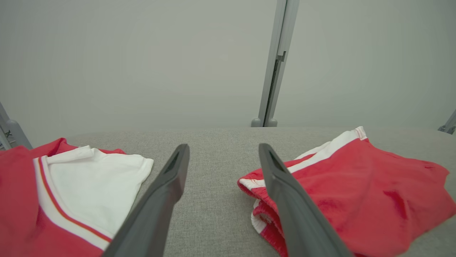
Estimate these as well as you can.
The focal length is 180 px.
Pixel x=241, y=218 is 0.0cm above the table.
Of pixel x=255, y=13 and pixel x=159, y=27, pixel x=255, y=13 is higher.
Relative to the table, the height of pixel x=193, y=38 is 18.1cm.
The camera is 17.4cm above the table.
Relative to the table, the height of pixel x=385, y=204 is 2.3cm.
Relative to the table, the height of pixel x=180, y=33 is 19.6cm.
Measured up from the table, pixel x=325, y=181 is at 4.8cm.
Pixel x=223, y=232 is 0.0cm above the table.
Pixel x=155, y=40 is 17.4cm above the table.
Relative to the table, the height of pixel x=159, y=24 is 22.0cm.
